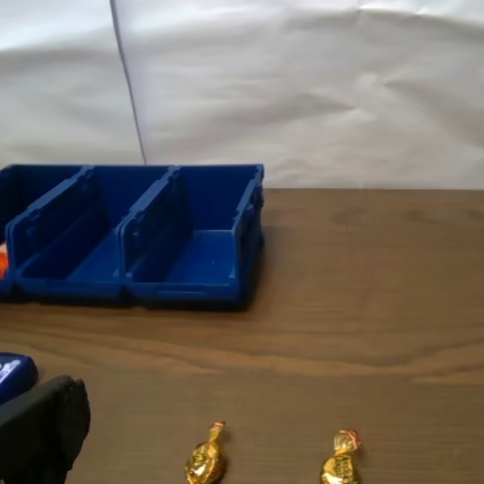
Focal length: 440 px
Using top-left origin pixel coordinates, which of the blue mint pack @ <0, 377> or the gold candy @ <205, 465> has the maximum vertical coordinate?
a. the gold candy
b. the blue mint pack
a. the gold candy
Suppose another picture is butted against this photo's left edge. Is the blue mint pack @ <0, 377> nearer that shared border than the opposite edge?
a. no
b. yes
b. yes
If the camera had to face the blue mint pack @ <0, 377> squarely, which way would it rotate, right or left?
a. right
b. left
b. left
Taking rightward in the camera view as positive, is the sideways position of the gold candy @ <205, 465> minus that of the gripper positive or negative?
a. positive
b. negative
b. negative
